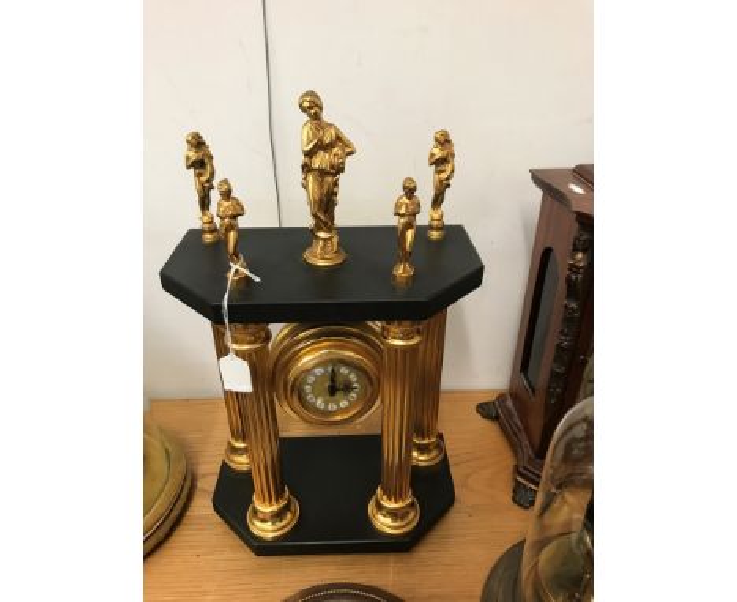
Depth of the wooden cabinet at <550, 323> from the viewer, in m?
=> 0.739
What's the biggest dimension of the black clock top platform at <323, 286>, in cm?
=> 27.5
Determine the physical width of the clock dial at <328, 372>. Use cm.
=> 9.7
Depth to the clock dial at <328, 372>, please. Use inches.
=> 25.6
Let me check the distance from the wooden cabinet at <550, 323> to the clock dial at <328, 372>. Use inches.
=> 9.7
